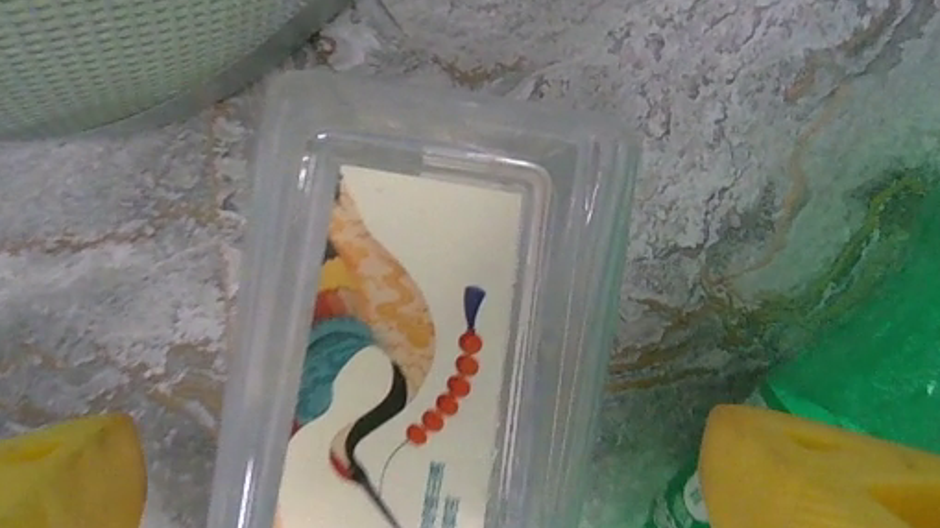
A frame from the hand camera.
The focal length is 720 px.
Is the green bottle at (907,368) on the gripper's right or left side? Right
How far forward until the jaws are level with the green bottle at (907,368) (cm)? About 3.4 centimeters
